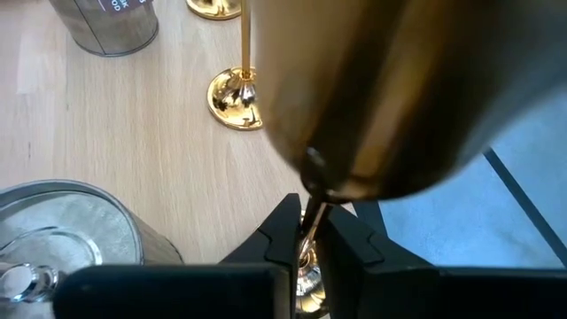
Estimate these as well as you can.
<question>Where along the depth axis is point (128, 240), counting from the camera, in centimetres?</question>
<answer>About 11.1cm</answer>
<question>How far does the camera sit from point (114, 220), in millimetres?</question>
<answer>About 114mm</answer>
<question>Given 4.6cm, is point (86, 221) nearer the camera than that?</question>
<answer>No</answer>
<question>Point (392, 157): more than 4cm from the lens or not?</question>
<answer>Yes</answer>
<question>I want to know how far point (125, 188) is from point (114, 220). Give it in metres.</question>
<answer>About 0.101m</answer>
